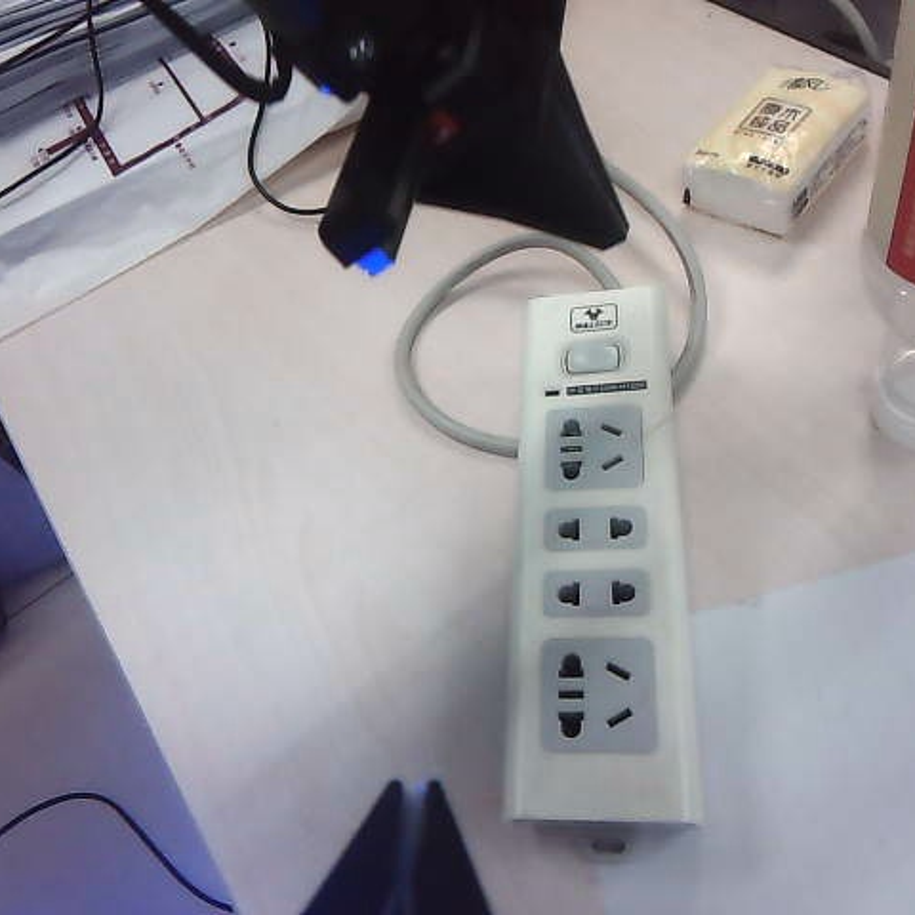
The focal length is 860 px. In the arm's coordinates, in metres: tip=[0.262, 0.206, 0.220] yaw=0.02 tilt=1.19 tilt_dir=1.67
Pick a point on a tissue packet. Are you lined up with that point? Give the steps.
Tissue packet: pixel (778, 124)
Spot straight below the gripper: below the picture
Offset right in the picture ~ 0.102 m
Offset up in the picture ~ 0.327 m
Picture right, in the arm's axes = (cos(yaw), sin(yaw)) = (cos(0.02), sin(0.02)) = (1.000, 0.020)
Picture up, in the arm's axes = (-sin(yaw), cos(yaw)) = (-0.020, 1.000)
Move = offset right * picture right + offset up * picture up = 0.102 * (1.000, 0.020) + 0.327 * (-0.020, 1.000) = (0.095, 0.329) m
Target = tip + move = (0.262, 0.206) + (0.095, 0.329) = (0.357, 0.535) m
Length of the move = sqrt(0.095**2 + 0.329**2) = 0.342 m
Lined up (within 0.02 m)? 0.342 >= 0.02, so no
